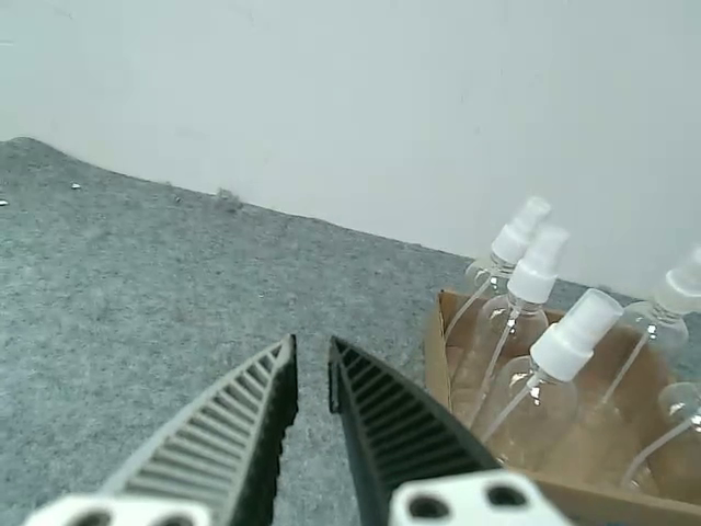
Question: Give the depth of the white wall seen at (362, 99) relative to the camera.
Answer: ~543mm

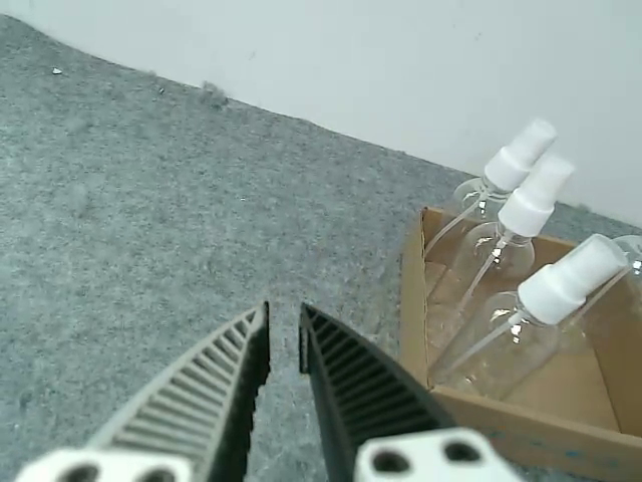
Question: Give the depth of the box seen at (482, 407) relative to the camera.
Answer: ~302mm

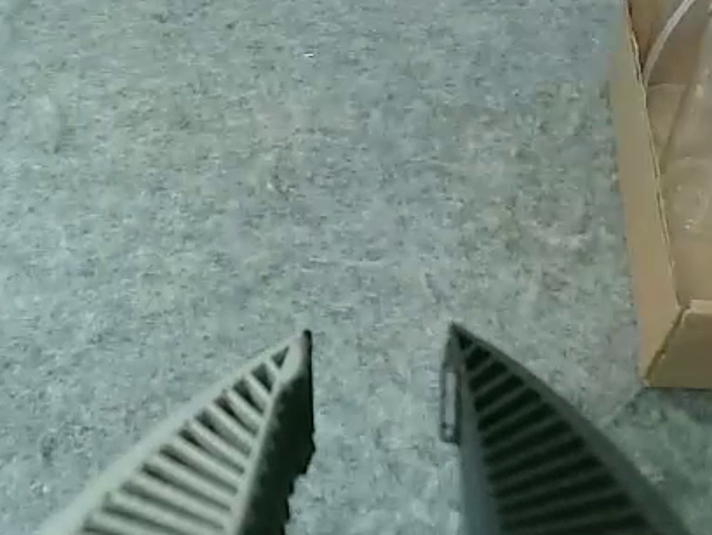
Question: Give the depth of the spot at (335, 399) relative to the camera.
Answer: ~285mm

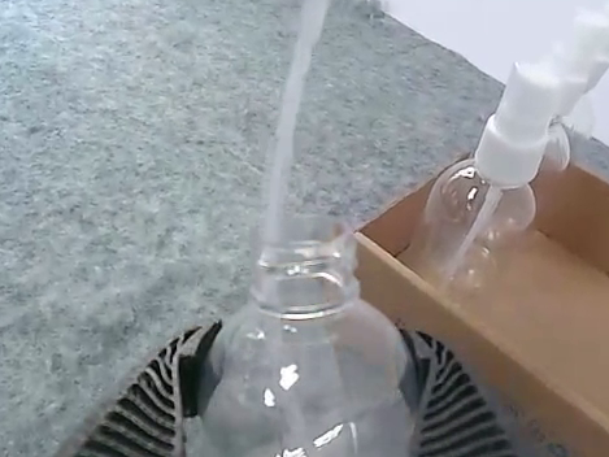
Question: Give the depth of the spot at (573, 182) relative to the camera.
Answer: ~327mm

